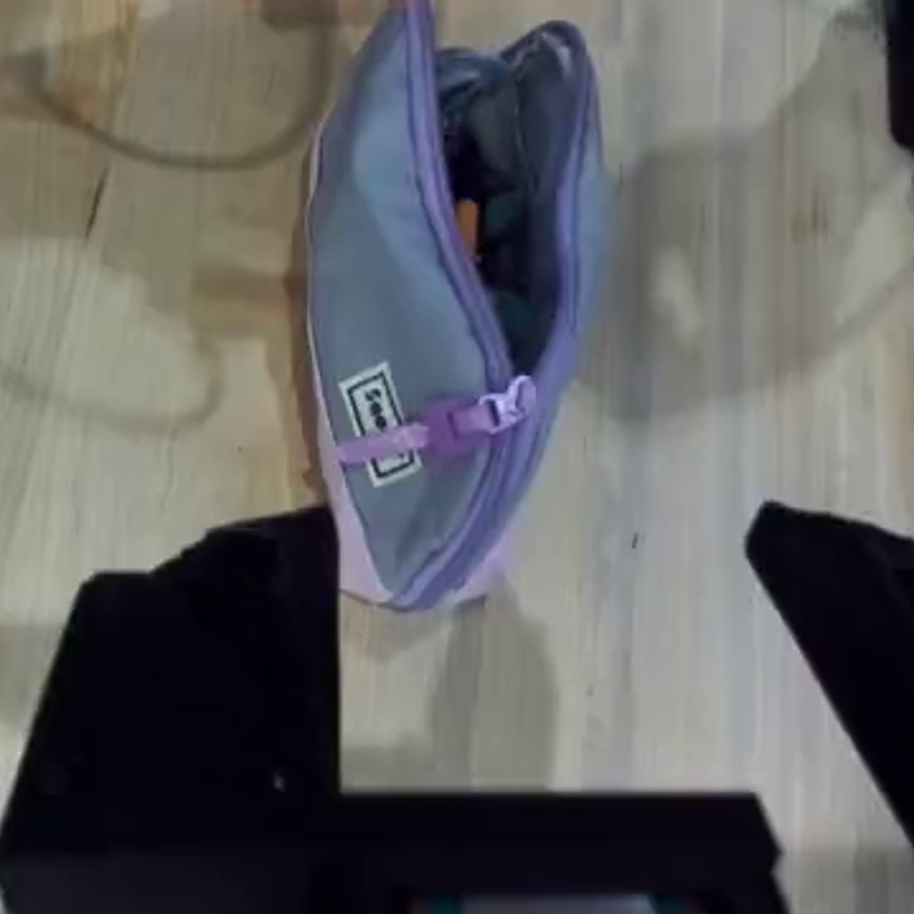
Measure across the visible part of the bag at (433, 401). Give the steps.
Real span ≈ 22.0 cm
Opposite edges: (409, 607), (474, 52)
Span in pixels = √((474 - 409)² + (607 - 52)²) = 559 px
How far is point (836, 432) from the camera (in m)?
0.427
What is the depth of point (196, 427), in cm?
36.2
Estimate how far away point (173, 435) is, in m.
0.360
